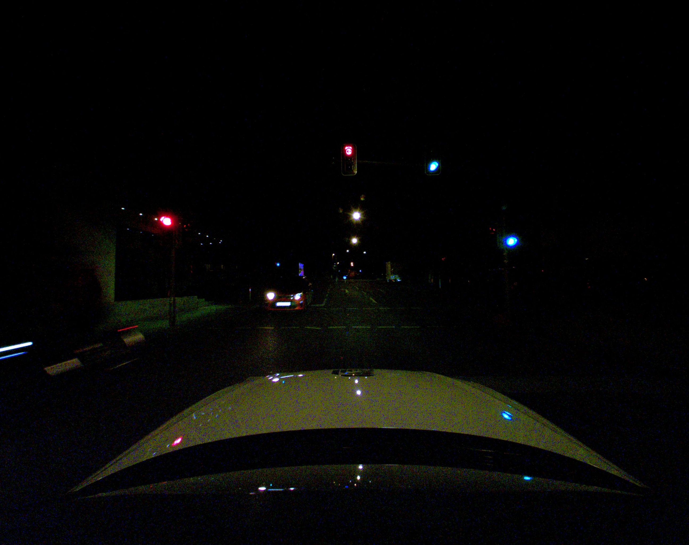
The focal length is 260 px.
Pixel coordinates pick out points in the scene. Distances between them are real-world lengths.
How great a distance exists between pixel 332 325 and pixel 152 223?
653 centimetres

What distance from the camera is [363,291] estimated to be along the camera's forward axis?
22.1 meters

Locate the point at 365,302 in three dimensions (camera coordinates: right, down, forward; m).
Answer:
(0.87, 1.64, 13.66)

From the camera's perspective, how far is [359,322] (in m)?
7.99

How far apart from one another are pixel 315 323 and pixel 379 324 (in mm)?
1970

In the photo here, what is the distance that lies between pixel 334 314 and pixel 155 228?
6871 millimetres

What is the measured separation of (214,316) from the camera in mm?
9296

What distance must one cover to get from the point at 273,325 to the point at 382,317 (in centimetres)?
364

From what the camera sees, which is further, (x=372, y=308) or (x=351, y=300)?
(x=351, y=300)

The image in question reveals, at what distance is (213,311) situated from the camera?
34.1ft

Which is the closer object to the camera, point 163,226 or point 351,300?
point 163,226

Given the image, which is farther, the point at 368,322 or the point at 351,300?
the point at 351,300

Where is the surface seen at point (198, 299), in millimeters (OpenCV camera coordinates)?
(-6783, 1272, 11559)

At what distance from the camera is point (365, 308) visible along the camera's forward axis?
11.4m

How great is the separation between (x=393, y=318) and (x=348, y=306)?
3.78 metres

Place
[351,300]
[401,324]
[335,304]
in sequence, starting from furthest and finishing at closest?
[351,300] → [335,304] → [401,324]

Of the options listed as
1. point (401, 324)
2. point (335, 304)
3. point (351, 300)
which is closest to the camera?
point (401, 324)

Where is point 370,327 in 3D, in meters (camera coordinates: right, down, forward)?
(0.58, 1.57, 7.23)

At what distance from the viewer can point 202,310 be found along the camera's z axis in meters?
10.4

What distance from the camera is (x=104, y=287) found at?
3625mm

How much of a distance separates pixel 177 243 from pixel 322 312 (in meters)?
5.42

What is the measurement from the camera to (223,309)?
10881 mm

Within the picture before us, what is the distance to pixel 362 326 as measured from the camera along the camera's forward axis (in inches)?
288
